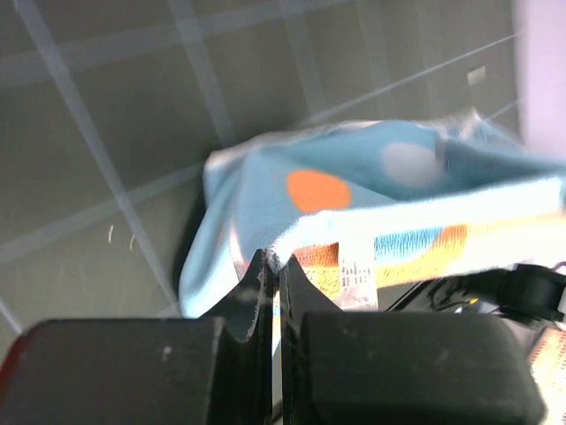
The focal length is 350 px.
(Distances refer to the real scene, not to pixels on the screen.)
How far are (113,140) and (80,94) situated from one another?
0.126ft

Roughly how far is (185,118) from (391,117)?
0.863 feet

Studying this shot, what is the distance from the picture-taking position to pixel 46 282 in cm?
25.9

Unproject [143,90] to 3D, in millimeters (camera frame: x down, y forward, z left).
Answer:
(-99, 275, 112)

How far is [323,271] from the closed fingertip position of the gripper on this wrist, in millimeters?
22

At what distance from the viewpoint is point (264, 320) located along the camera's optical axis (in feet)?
0.26

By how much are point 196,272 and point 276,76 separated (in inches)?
7.90

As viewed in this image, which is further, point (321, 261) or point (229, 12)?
point (229, 12)

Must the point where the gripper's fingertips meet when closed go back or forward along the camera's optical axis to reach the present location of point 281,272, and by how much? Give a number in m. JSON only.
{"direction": "back", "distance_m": 0.034}

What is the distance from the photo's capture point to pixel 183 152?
30.0cm

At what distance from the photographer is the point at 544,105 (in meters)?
0.66

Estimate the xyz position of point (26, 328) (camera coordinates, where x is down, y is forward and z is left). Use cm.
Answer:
(8.5, 25.7, 19.3)

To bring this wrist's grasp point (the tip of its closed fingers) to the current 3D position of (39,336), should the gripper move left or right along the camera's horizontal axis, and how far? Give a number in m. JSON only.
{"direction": "left", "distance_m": 0.020}

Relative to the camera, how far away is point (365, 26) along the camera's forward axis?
39.0cm

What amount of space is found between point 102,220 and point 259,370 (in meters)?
0.26

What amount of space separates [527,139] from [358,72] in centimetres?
46.0

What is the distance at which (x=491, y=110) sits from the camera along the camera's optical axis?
1.852 ft

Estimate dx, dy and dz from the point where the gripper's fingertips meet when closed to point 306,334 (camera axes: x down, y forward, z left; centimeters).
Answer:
(-0.6, -11.3, -0.6)

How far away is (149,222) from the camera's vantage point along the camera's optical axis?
29.4 cm

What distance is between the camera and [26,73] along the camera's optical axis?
233 millimetres

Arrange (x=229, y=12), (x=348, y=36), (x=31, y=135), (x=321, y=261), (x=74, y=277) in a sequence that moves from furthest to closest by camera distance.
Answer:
(x=348, y=36) → (x=229, y=12) → (x=74, y=277) → (x=31, y=135) → (x=321, y=261)

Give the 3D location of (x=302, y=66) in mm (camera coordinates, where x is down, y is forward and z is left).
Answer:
(-150, 353, -19)

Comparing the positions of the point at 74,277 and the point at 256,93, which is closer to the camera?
the point at 74,277

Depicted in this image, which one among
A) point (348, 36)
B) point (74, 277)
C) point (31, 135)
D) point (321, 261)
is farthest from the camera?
point (348, 36)

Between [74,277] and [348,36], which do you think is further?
[348,36]

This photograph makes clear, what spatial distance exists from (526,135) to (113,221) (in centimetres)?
71.7

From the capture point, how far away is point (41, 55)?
0.774 feet
